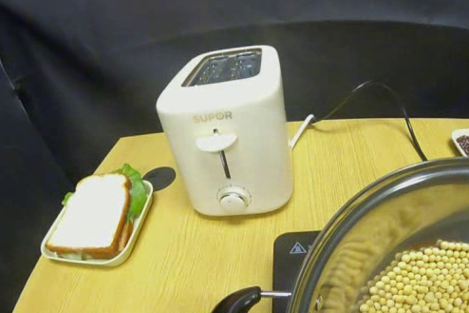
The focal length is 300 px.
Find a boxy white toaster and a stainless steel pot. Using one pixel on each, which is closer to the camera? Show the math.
Boxy white toaster: pixel (220, 107), depth: about 24.1 cm
Stainless steel pot: pixel (461, 200), depth: about 18.0 cm
Compare the depths: 18.0 < 24.1
Closer: stainless steel pot
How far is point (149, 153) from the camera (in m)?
0.474
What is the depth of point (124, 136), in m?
0.591
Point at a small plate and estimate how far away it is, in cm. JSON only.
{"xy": [123, 254], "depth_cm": 28.7}
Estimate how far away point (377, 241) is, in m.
0.181
